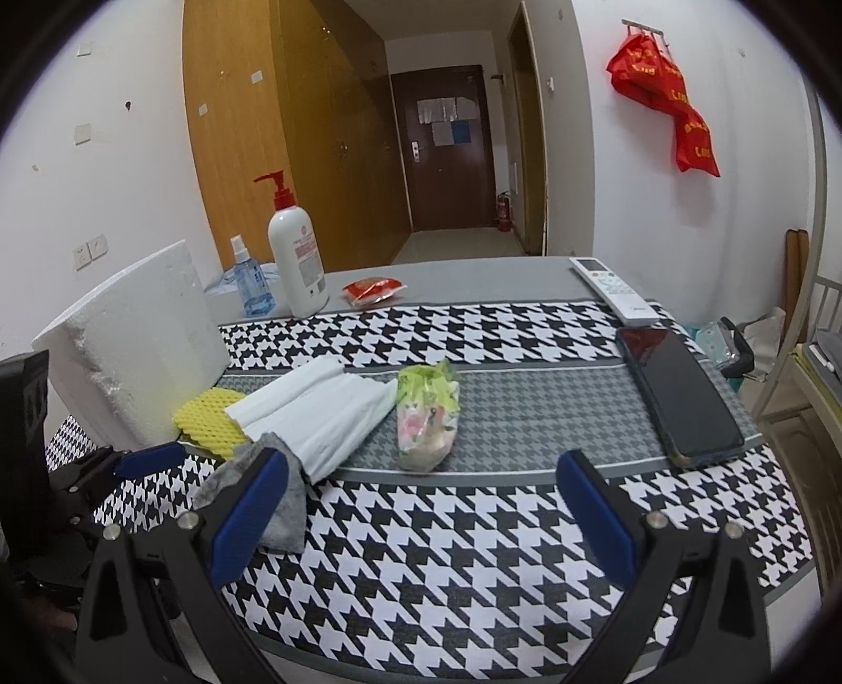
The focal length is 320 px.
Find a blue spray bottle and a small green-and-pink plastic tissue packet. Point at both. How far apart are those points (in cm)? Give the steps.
Blue spray bottle: at (250, 284), depth ~ 42.9 cm
Small green-and-pink plastic tissue packet: at (427, 421), depth ~ 19.6 cm
Gap in the image plane ~ 30.1 cm
Depth gap = 42.9 - 19.6 = 23.3 cm
Straight-line distance = sqrt(gap in the image plane**2 + depth gap**2) = sqrt(30.1**2 + 23.3**2) = 38.1 cm
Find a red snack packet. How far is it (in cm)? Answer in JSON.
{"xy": [371, 290], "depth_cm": 39.4}
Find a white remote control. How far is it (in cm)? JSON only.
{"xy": [613, 290], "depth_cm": 32.7}
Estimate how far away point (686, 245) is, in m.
1.005
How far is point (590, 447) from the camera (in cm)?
19.2
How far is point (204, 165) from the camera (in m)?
1.161
